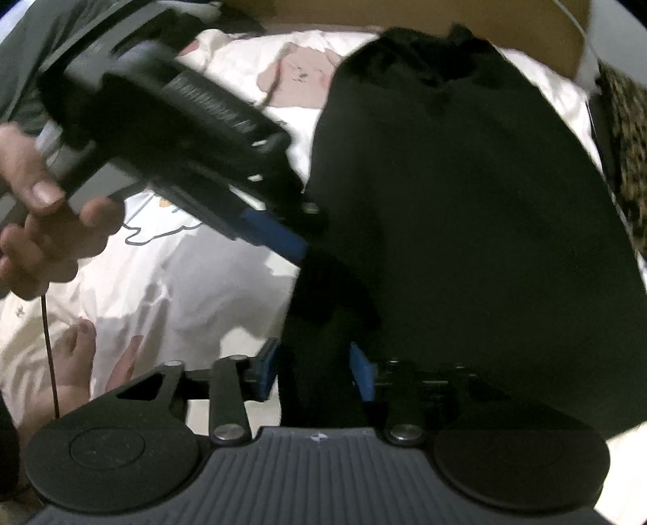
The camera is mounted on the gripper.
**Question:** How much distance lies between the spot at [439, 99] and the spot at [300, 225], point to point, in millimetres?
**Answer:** I'd say 263 millimetres.

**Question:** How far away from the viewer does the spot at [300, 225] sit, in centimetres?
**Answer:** I'd say 13.0 centimetres.

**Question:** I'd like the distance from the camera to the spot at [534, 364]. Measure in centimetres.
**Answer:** Approximately 14.7 centimetres.

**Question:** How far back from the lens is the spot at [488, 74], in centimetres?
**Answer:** 27.1 centimetres or so.

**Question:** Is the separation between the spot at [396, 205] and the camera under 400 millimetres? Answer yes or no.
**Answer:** yes

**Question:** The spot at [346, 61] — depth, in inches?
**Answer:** Somewhere near 12.3 inches.

